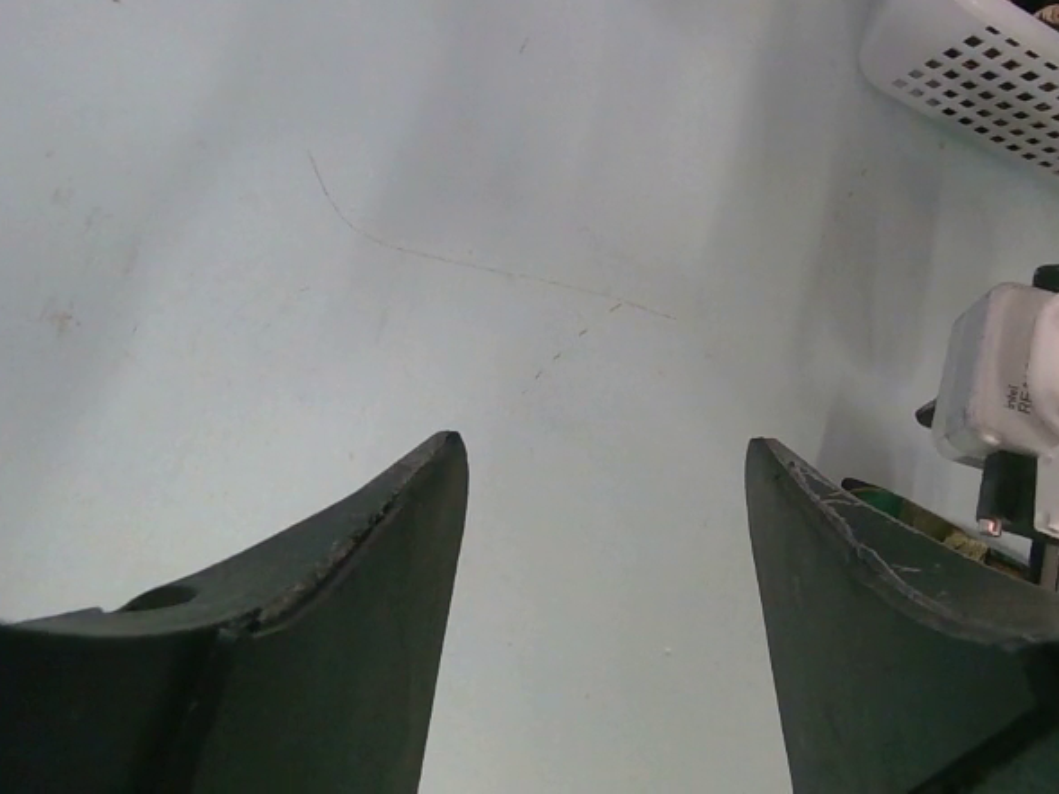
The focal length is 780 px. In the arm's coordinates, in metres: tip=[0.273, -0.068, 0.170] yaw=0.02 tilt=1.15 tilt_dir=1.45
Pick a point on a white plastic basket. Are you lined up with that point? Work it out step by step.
White plastic basket: pixel (962, 56)
Spot straight below the gripper: (474, 507)
Error right in the picture ≈ 0.198 m
Error up in the picture ≈ 0.197 m
Picture right, in the arm's axes = (cos(yaw), sin(yaw)) = (cos(0.02), sin(0.02)) = (1.000, 0.020)
Picture up, in the arm's axes = (-sin(yaw), cos(yaw)) = (-0.020, 1.000)
Move = error right × picture right + error up × picture up = 0.198 × (1.000, 0.020) + 0.197 × (-0.020, 1.000) = (0.194, 0.201) m
New position = tip + move = (0.273, -0.068) + (0.194, 0.201) = (0.467, 0.133) m
Length of the move = √(0.194² + 0.201²) = 0.279 m
Lined up (within 0.02 m)? 0.279 ≥ 0.02, so no
